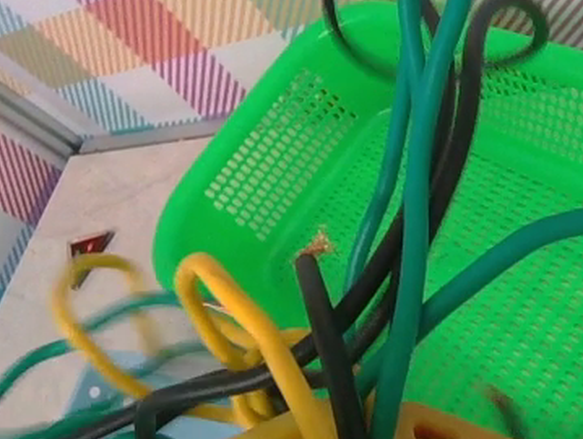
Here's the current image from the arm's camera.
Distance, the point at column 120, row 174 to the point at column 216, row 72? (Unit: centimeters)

Around 18.5 cm.

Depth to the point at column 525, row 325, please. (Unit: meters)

Around 0.391 m.

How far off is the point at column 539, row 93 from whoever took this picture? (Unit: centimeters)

Around 39.0 cm.

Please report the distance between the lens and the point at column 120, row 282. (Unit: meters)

Around 0.663 m.

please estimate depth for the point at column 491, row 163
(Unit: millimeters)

Around 460 mm.

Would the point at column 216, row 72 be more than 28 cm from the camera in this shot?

Yes.

